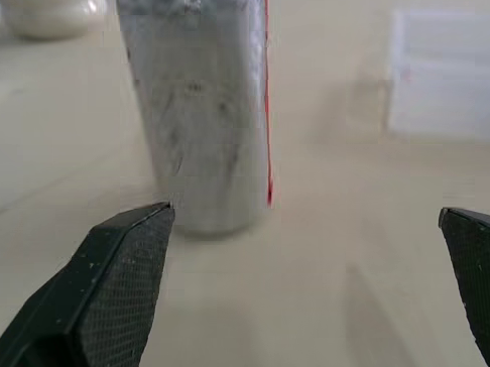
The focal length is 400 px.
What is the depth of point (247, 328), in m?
0.141
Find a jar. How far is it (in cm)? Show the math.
Position in the image: (202, 91)
Edges: (137, 93), (269, 90)
Apparent span = √((269 - 137)² + (93 - 90)²) = 132 px
Physical span ≈ 5.1 cm
Depth = focal length · physical span / apparent span = 400 · 5.1 / 132 = 15.5 cm
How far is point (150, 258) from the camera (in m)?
0.085
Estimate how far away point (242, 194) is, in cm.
17.5
